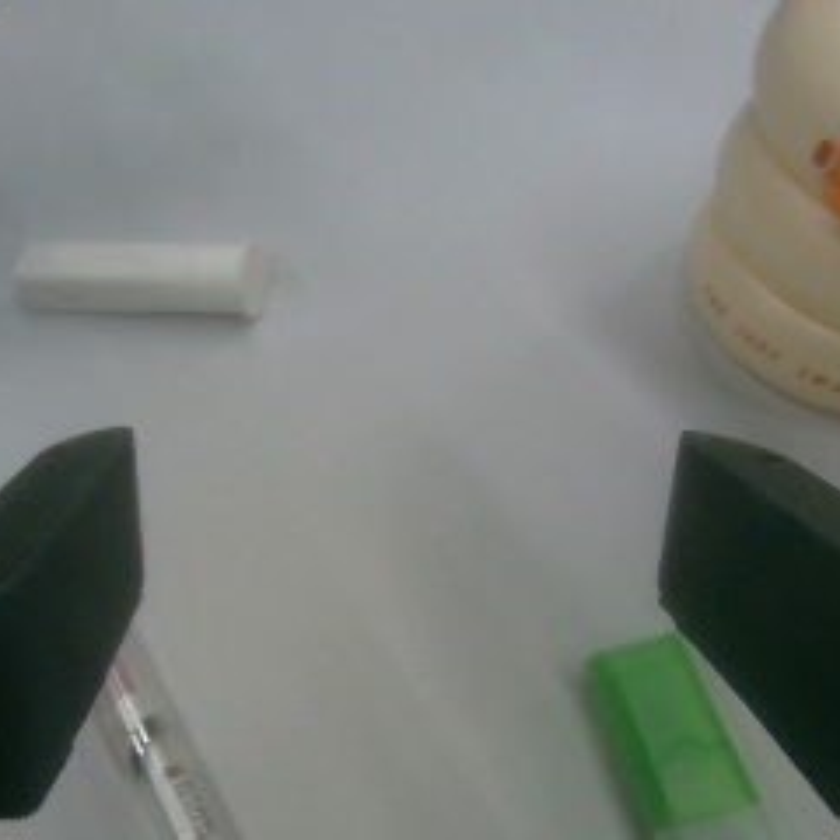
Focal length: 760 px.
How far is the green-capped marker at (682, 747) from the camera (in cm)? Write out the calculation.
Actual size ≈ 2.6 cm
Opposite edges: (620, 775), (726, 728)
Size in pixels = sqrt((726 - 620)^2 + (775 - 728)^2) = 116 px
Distance from the camera = focal length * actual size / size in pixels = 760 * 2.6 / 116 = 17.0 cm
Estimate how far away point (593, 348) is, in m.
0.248
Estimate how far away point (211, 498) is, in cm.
23.6
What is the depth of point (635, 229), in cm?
27.3
